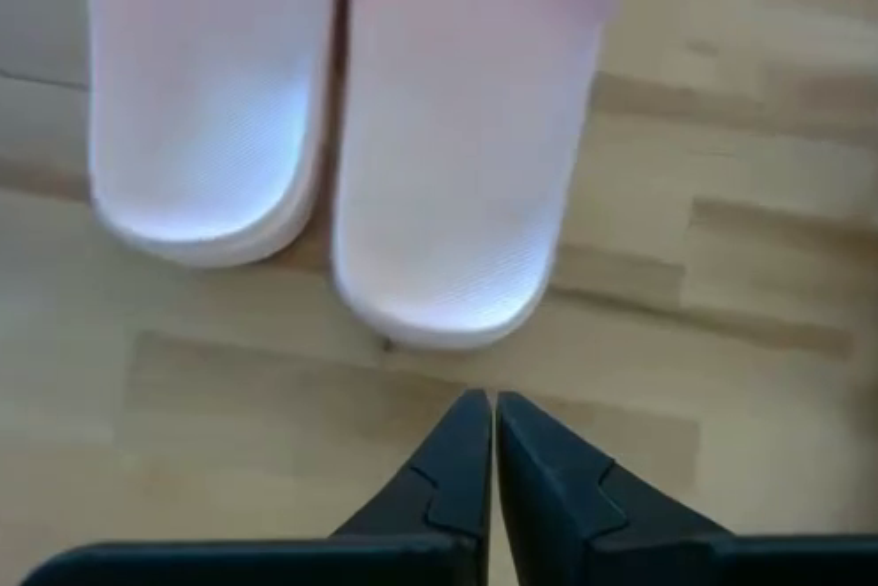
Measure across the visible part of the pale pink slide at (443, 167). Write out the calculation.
Real span ≈ 7.8 cm
Opposite edges: (343, 160), (569, 177)
Apparent span = √((569 - 343)² + (177 - 160)²) = 227 px
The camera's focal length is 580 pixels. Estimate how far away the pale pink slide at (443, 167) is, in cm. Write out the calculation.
Distance from the camera = focal length · real span / apparent span = 580 · 7.8 / 227 = 19.9 cm
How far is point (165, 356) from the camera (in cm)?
21.6
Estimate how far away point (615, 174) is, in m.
0.230
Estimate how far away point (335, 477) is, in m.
0.216
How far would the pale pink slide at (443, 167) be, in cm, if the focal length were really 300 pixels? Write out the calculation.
Distance from the camera = focal length · real span / apparent span = 300 · 7.8 / 227 = 10.3 cm
